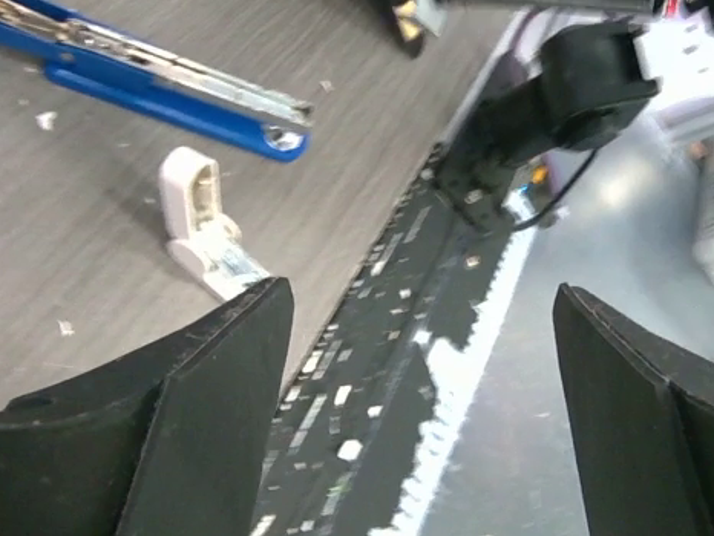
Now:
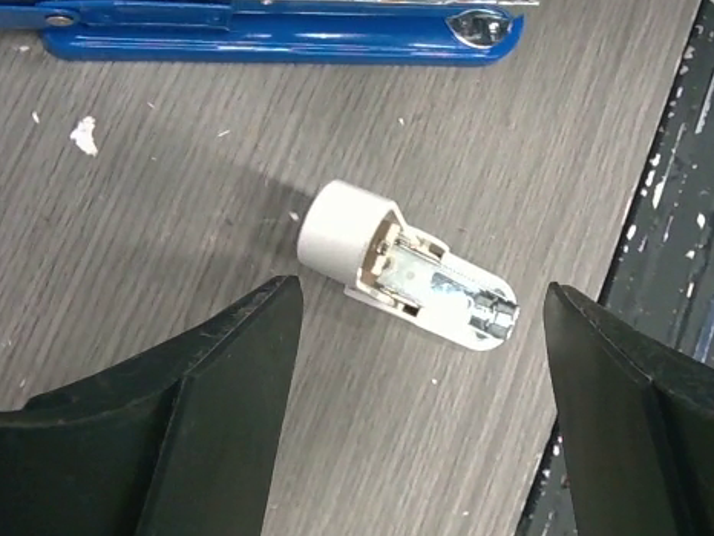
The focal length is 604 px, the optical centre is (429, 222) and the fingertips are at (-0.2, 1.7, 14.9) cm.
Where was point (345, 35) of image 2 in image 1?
[206, 118]
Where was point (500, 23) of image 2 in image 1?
[292, 140]
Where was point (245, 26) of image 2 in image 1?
[155, 95]
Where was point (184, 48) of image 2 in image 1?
[118, 96]
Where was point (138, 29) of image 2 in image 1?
[98, 78]
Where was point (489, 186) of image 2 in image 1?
[270, 226]
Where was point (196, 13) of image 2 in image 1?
[132, 76]
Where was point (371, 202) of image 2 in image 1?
[202, 159]
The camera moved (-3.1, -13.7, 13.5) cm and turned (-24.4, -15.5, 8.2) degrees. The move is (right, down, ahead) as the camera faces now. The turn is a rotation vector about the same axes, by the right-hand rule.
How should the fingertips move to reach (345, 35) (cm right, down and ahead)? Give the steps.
In image 1: (206, 118)
Lens distortion: small
With the camera's turn undone = (206, 118) rotated by (24.4, 15.5, -8.2) degrees = (325, -142)
Disparity in y = -142 − 35 = -177 px
Pixels from centre = -142 − 222 = -364 px
Depth = (focal length × move down − pixels from centre × move ahead) / disparity = (604 × (-13.7) − (-364) × 13.5) / (-177) = (-8274.8 − (-4914)) / (-177) = -3360.8 / (-177) = 19.0 cm
Right of the camera = (x − centre x) × depth / focal length = (345 − 429) × 19.0 / 604 = -2.6 cm
Down from the camera = (y − centre y) × depth / focal length = (35 − 222) × 19.0 / 604 = -5.9 cm
From the fingertips = (right, down, depth) − fingertips = (-2.6, -5.9, 19.0) − (-0.2, 1.7, 14.9) = (-2.4, -7.6, 4.1) cm
Would the fingertips close on that exact spot? no
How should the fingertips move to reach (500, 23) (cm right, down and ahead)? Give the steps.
In image 1: (292, 140)
Lens distortion: small
With the camera's turn undone = (292, 140) rotated by (24.4, 15.5, -8.2) degrees = (419, -138)
Disparity in y = -138 − 23 = -161 px
Pixels from centre = -138 − 222 = -360 px
Depth = (focal length × move down − pixels from centre × move ahead) / disparity = (604 × (-13.7) − (-360) × 13.5) / (-161) = (-8274.8 − (-4860)) / (-161) = -3414.8 / (-161) = 21.2 cm
Right of the camera = (x − centre x) × depth / focal length = (500 − 429) × 21.2 / 604 = 2.5 cm
Down from the camera = (y − centre y) × depth / focal length = (23 − 222) × 21.2 / 604 = -7.0 cm
From the fingertips = (right, down, depth) − fingertips = (2.5, -7.0, 21.2) − (-0.2, 1.7, 14.9) = (2.7, -8.7, 6.3) cm
Would the fingertips close on that exact spot? no
